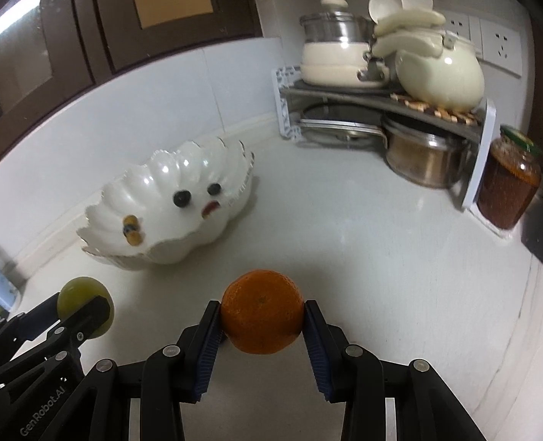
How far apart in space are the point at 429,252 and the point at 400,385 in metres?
0.231

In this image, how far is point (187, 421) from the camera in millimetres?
136

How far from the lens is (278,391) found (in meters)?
0.155

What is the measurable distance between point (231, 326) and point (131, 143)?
0.424 meters

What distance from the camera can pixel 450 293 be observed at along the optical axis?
7.52 inches

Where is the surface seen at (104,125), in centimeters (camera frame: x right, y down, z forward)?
(-30.2, -18.5, 32.8)

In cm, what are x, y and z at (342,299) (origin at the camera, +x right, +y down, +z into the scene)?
(7.0, 7.6, 21.3)

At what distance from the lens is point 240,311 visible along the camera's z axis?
103 mm

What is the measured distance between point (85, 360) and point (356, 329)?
0.310 metres

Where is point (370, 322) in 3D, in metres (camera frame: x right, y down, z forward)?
(0.093, 0.092, 0.189)

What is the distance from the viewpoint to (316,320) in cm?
9.4

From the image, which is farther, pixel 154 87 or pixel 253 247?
pixel 154 87

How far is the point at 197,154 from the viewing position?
1.329 feet

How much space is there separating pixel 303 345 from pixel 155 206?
333 mm

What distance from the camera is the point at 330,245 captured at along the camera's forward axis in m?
0.268

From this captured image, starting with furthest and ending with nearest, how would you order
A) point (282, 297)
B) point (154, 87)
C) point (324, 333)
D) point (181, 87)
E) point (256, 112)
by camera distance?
point (256, 112) > point (181, 87) > point (154, 87) > point (282, 297) > point (324, 333)

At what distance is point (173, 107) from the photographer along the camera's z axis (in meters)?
0.394

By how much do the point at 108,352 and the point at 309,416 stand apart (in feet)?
0.742

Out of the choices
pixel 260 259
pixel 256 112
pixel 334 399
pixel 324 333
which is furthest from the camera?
pixel 256 112

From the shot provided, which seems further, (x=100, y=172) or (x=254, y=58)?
(x=254, y=58)

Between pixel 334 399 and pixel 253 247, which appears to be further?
pixel 253 247

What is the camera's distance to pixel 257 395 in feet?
0.503

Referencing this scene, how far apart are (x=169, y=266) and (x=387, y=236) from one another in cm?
27.8
